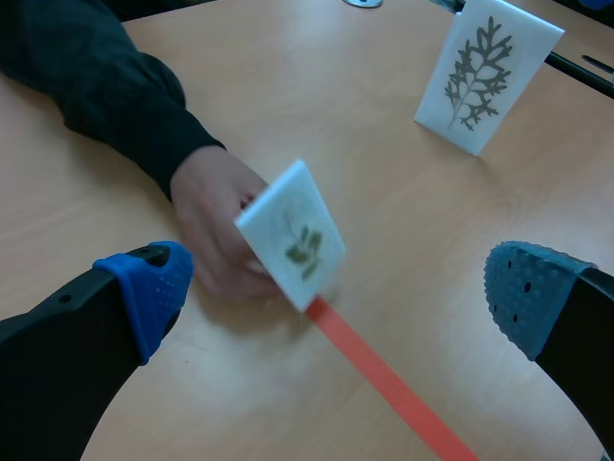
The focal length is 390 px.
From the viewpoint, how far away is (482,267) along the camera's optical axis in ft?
1.158

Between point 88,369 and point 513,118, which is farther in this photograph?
point 513,118

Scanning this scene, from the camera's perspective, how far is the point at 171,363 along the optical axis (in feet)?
0.880

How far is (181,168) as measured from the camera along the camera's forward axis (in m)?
0.308

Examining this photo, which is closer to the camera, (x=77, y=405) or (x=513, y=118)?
(x=77, y=405)

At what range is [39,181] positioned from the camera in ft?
1.136

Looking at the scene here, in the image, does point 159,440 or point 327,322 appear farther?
point 327,322

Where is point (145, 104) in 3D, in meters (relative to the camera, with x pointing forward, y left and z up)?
(0.329, 0.135, 0.105)

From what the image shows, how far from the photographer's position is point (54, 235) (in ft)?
1.036

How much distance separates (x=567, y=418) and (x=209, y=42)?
54.6 cm

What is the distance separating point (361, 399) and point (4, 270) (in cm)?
28.2

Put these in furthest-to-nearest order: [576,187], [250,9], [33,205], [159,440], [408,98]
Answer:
[250,9]
[408,98]
[576,187]
[33,205]
[159,440]

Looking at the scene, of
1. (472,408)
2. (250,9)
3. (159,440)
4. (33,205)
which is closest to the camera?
(159,440)

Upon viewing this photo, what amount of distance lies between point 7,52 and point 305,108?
1.004 feet

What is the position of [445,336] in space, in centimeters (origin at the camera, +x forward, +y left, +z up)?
(30.6, -10.9, -8.4)

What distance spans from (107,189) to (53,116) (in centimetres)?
12.0

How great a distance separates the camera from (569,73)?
0.614 meters

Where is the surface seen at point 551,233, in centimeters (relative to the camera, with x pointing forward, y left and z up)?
(39.1, -24.6, -0.3)

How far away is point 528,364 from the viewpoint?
11.84 inches

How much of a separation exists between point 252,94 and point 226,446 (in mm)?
365

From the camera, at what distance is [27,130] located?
0.381 m

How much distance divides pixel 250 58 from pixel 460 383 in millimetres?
436

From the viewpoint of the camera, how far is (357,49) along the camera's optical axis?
0.551 meters
